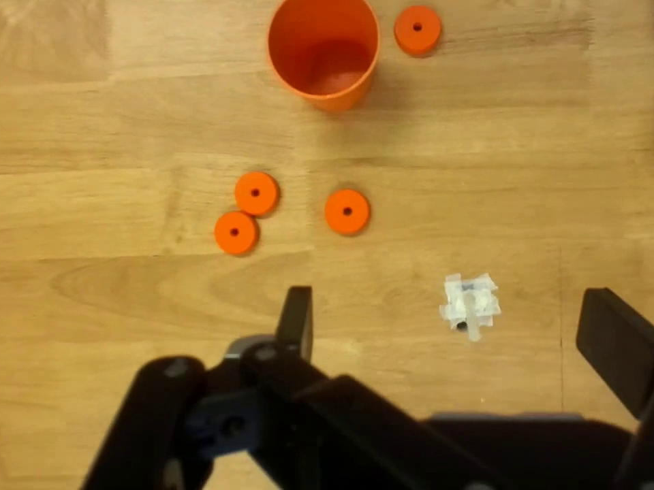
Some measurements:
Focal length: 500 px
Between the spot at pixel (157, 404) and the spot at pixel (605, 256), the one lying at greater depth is the spot at pixel (605, 256).
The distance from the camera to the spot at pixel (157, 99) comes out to 43.6 cm.
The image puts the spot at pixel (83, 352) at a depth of 45.7 cm.
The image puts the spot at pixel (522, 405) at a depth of 40.7 cm.
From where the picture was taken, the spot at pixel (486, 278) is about 40.6 cm away.
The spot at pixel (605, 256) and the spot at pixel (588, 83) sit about 14.0 cm from each other.
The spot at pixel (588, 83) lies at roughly 38.9 cm from the camera.
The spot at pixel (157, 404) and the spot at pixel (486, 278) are 34.9 cm apart.
